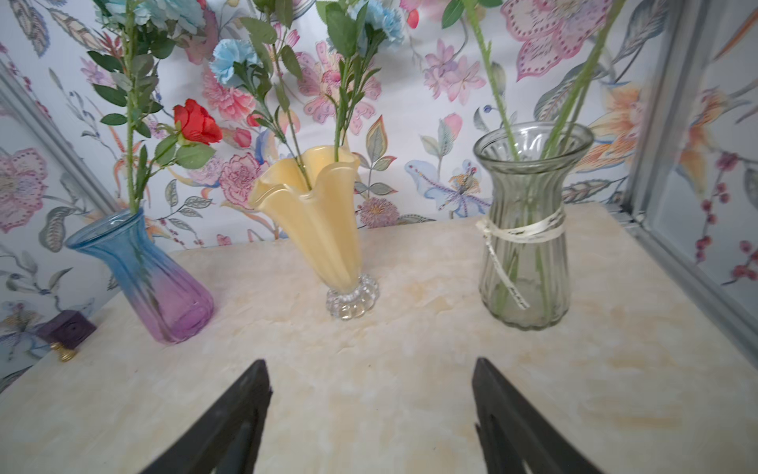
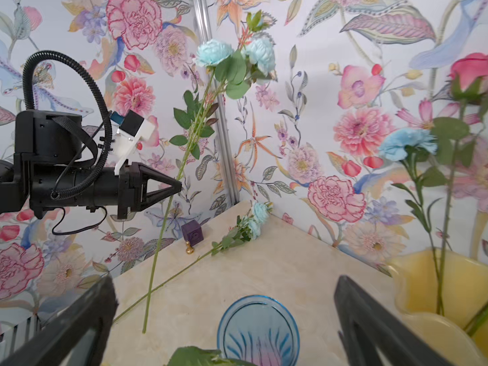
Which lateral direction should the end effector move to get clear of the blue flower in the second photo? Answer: left
